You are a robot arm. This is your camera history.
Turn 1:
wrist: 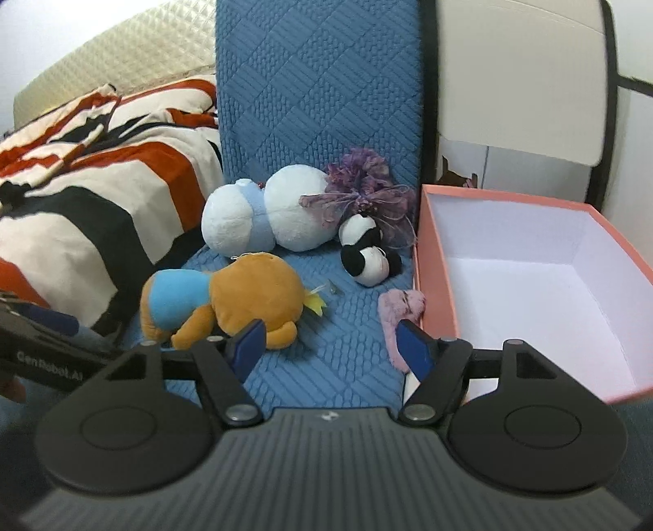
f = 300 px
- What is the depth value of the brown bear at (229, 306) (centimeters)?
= 28.7
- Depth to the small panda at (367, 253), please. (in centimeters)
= 38.4
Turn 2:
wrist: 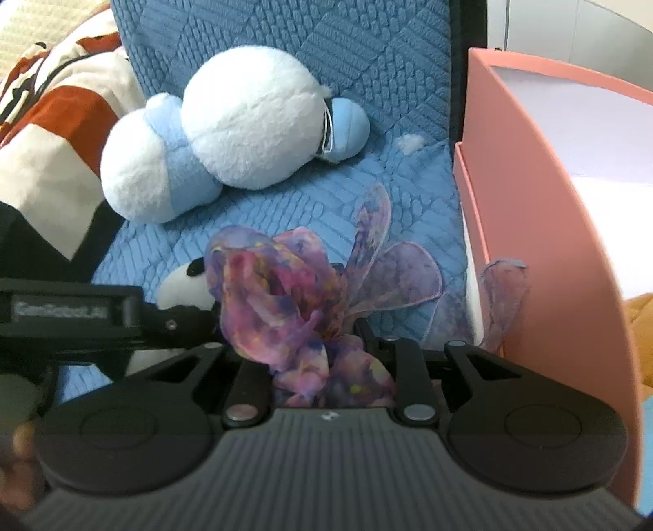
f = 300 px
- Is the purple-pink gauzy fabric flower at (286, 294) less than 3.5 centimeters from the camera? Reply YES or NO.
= NO
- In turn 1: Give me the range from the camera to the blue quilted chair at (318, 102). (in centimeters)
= 43.6
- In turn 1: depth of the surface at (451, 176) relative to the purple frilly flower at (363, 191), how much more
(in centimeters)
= 56.5
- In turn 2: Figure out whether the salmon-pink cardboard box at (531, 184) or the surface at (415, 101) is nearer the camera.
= salmon-pink cardboard box at (531, 184)
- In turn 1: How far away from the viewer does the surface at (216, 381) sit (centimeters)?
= 6.6
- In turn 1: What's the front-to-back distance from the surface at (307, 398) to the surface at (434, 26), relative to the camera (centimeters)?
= 4.7
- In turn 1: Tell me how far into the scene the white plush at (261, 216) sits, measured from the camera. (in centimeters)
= 42.6
